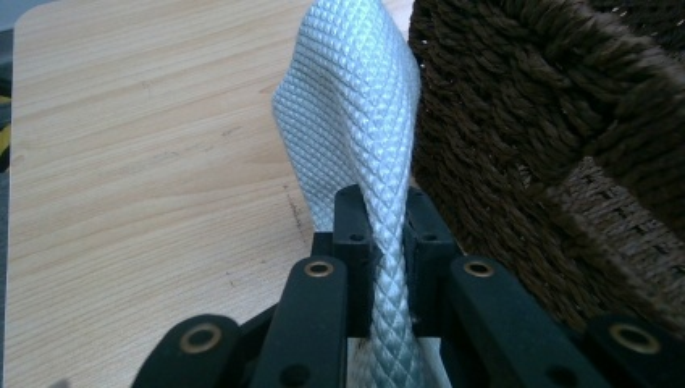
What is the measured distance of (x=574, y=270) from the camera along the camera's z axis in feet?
0.395

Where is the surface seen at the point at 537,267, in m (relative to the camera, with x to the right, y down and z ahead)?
(0.078, 0.029, 0.138)

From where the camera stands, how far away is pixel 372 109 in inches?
3.52

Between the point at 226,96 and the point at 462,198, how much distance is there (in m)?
0.170

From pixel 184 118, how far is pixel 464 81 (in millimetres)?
179

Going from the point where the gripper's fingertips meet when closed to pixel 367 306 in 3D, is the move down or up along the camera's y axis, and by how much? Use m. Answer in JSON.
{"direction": "down", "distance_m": 0.018}

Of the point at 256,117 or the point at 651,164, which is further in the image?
the point at 256,117

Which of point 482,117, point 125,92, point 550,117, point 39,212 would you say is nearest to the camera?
point 550,117

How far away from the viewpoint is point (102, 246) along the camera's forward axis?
187mm

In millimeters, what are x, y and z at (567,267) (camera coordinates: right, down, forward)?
(80, 26, 122)

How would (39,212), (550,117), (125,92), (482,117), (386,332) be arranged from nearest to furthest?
1. (386,332)
2. (550,117)
3. (482,117)
4. (39,212)
5. (125,92)

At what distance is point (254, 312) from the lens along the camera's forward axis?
0.169 meters

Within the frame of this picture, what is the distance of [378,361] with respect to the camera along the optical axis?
73 millimetres

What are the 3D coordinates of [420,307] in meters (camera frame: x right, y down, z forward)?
(0.018, 0.026, 0.079)

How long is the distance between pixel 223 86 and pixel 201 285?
14.1 cm

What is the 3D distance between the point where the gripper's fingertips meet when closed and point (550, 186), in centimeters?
6.2

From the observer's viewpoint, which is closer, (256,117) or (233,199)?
(233,199)

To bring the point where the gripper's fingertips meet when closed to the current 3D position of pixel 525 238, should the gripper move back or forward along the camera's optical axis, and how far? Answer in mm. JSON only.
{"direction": "forward", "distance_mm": 25}

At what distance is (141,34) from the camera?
276 mm

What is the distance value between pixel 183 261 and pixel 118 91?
0.145 metres

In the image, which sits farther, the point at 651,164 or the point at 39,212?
the point at 39,212

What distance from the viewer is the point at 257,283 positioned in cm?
17.6

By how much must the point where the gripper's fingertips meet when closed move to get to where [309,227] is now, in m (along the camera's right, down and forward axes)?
(-0.028, 0.012, 0.079)

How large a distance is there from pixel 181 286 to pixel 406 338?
0.454 ft

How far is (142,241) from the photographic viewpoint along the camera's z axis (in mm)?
188

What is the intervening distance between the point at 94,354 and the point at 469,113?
0.651 ft

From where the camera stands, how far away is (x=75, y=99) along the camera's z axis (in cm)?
24.1
